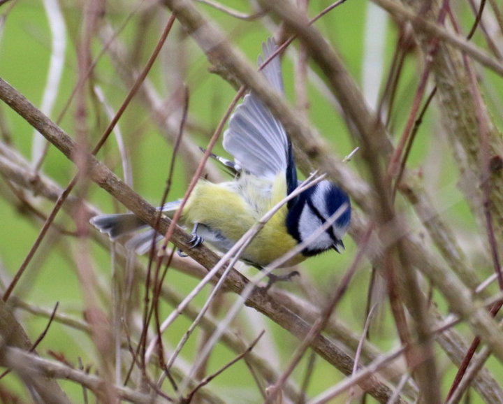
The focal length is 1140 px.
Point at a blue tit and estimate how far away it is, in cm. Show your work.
Location: (252, 193)
Opposite edges: (112, 237), (327, 180)
Span in the image = sqrt((327 - 112)**2 + (237 - 180)**2) = 222 px
True span ~ 9.4 cm
Depth = focal length * true span / span in the image = 1140 * 9.4 / 222 = 48.3 cm
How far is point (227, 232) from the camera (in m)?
0.484
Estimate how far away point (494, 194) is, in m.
0.407
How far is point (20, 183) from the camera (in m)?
0.458
